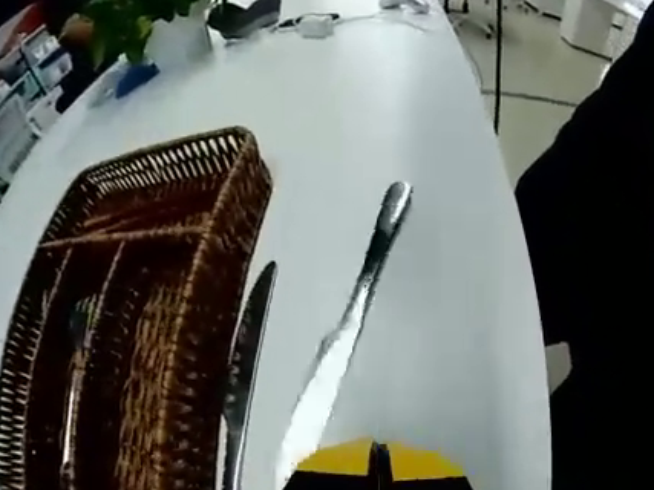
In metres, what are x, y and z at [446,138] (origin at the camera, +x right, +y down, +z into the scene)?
(0.103, -0.098, 0.266)

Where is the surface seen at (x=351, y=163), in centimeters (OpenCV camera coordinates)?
(1.9, -6.9, 26.5)

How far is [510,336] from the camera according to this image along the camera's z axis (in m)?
0.162

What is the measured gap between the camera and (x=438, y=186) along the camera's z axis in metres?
0.235

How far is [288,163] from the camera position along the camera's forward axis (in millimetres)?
280

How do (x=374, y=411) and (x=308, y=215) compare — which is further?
(x=308, y=215)

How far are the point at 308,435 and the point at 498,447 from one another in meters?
0.105

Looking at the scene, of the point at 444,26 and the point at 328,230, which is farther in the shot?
the point at 444,26

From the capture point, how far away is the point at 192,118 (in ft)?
1.246

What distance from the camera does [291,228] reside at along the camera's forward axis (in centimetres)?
23.6

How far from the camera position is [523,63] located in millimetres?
1731

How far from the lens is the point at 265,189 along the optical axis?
0.250 meters

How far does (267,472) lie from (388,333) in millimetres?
109

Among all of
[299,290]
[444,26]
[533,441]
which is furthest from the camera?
[444,26]

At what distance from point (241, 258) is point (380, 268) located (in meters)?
0.093

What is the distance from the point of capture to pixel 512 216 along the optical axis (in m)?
0.208

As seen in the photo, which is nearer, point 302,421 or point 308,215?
point 302,421

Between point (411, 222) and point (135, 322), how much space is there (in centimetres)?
21.4

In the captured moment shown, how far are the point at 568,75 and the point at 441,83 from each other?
2.294 metres

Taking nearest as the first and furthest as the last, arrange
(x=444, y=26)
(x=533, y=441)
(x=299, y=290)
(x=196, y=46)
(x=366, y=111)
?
1. (x=533, y=441)
2. (x=299, y=290)
3. (x=366, y=111)
4. (x=444, y=26)
5. (x=196, y=46)

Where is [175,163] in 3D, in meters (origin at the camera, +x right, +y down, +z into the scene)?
(-0.143, -0.078, 0.272)

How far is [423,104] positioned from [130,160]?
296 millimetres

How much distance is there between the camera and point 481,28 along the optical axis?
2.098 m
